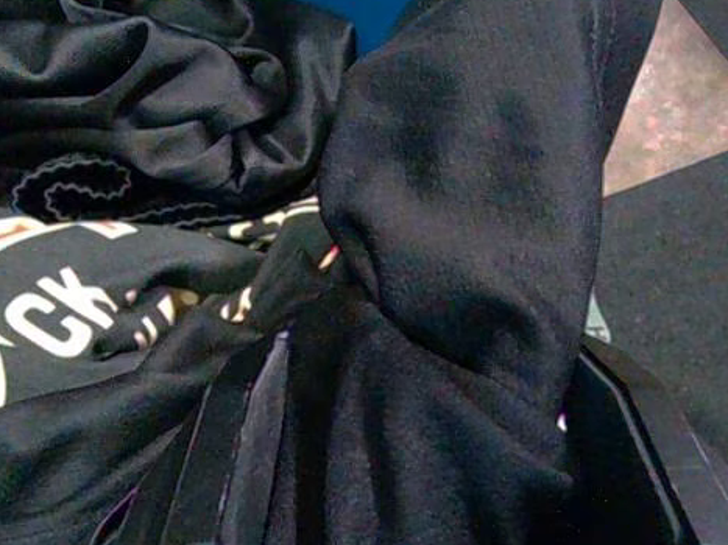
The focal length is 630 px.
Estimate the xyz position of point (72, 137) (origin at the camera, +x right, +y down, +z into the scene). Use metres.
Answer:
(-0.091, -0.042, 0.195)

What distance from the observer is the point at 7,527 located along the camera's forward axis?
0.12 m

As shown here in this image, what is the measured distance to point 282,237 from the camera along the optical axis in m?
0.19

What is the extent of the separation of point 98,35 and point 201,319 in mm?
96

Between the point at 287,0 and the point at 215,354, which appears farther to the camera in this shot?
the point at 287,0

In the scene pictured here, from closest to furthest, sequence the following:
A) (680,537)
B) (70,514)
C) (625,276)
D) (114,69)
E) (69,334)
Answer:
(680,537), (70,514), (69,334), (114,69), (625,276)

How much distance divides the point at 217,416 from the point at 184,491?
0.045 feet

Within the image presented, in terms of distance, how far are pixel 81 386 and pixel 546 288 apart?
0.12 meters

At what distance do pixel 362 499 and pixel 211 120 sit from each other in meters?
0.15

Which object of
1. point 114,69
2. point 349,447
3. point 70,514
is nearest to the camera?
point 349,447

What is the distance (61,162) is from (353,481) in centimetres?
15.6

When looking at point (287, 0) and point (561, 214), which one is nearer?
point (561, 214)

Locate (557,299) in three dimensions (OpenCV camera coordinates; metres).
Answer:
(0.028, 0.004, 0.091)

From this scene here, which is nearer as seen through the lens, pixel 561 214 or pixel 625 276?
pixel 561 214

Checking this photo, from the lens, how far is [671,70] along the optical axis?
80.6cm

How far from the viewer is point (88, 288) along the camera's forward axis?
0.17 m

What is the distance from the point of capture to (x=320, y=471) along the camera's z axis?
91 mm

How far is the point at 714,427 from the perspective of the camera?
642 millimetres

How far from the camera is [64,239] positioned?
0.17 meters

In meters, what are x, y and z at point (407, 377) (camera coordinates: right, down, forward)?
(0.006, 0.015, 0.091)

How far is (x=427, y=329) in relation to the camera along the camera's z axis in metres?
0.09

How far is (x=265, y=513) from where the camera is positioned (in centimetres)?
8.5

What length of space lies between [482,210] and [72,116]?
0.488 ft
